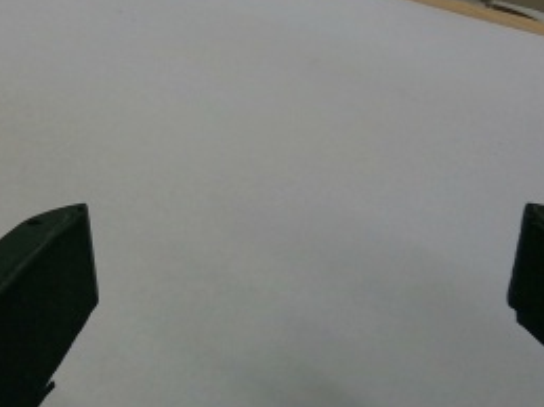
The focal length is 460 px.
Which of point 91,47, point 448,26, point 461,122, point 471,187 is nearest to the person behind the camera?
point 471,187

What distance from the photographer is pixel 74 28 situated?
299 mm

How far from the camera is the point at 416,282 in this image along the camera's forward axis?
17.3cm

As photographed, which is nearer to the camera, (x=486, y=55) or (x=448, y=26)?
(x=486, y=55)

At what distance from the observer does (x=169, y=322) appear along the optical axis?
0.501ft

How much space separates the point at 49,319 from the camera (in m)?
0.076

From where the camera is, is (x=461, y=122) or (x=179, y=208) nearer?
(x=179, y=208)

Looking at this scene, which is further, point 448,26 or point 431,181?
point 448,26

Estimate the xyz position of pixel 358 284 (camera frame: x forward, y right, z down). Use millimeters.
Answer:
(170, 32, 30)

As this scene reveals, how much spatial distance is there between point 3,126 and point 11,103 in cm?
2.0

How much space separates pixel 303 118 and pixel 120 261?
0.124 metres

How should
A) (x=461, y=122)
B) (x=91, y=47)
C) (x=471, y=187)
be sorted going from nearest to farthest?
(x=471, y=187), (x=461, y=122), (x=91, y=47)

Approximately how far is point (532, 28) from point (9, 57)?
0.406 m

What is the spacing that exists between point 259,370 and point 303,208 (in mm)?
74

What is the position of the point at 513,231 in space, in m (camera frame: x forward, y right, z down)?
(0.196, 0.103, 0.012)

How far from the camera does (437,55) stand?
1.016ft

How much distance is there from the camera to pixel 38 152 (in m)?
0.209

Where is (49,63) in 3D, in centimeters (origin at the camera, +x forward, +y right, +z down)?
(26.5, -13.3, -8.3)

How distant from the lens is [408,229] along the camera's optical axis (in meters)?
0.192

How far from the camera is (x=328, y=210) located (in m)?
0.196

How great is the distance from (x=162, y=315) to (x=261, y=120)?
4.82 inches

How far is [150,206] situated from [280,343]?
8.0cm

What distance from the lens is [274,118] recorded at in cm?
24.2
